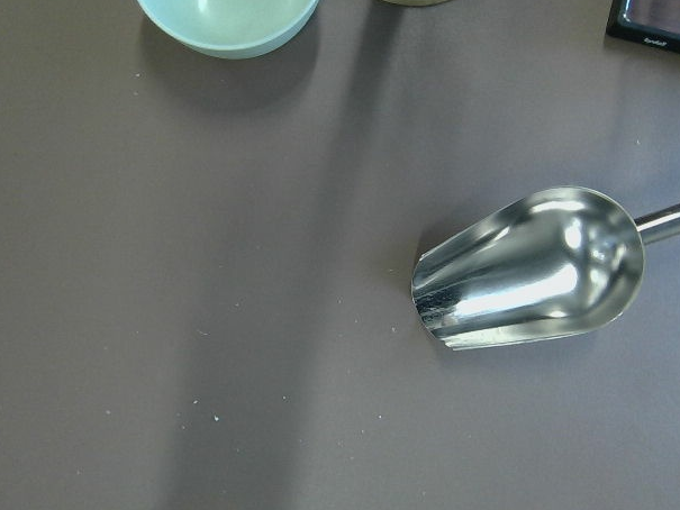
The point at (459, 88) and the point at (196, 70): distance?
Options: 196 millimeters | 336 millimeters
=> 196 millimeters
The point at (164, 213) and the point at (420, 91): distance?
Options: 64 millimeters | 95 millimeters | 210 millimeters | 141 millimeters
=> 210 millimeters
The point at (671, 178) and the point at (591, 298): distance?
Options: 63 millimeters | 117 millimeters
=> 117 millimeters
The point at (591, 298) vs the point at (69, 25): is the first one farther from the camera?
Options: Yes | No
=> No
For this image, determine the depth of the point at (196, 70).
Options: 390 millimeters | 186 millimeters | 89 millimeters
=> 390 millimeters
